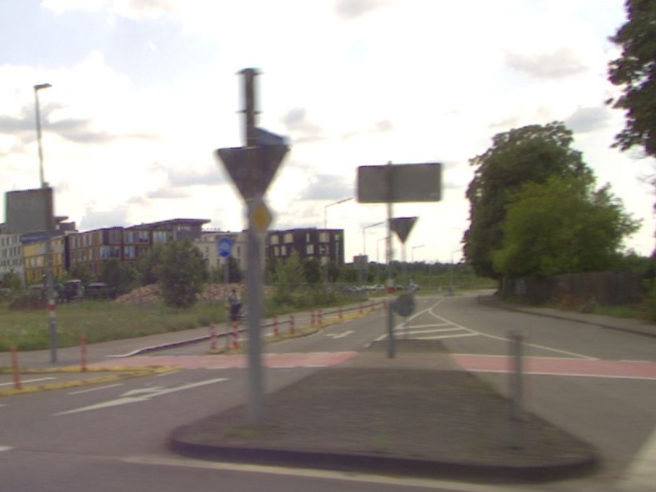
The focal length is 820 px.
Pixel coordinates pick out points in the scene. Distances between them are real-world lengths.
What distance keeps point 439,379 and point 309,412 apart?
159 inches

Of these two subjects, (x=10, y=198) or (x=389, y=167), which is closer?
(x=389, y=167)

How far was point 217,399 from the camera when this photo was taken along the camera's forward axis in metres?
12.1

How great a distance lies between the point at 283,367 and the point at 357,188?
435 cm

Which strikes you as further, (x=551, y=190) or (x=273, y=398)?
(x=551, y=190)

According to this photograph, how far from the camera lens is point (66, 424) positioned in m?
9.71

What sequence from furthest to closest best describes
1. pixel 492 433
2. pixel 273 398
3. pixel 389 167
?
pixel 389 167
pixel 273 398
pixel 492 433

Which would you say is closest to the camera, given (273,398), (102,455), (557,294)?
(102,455)

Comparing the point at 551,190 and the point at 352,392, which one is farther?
the point at 551,190

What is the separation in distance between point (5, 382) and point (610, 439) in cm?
1090

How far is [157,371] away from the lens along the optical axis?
53.7 feet

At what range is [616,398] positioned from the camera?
1281 centimetres

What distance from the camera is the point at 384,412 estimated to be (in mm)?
9902

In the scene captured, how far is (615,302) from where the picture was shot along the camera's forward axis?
4283 centimetres

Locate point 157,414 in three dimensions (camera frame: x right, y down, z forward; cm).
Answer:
(-224, 215, 1056)

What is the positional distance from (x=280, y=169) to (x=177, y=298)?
4757 cm

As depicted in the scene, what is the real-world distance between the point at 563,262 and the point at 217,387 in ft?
155

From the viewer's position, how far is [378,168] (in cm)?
1903

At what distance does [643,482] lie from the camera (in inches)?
286

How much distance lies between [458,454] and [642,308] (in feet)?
95.3

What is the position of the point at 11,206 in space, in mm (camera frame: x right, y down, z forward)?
(-8296, -1070, 20601)

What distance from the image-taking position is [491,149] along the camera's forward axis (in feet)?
269

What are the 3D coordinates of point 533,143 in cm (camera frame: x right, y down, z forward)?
(1503, -738, 6847)
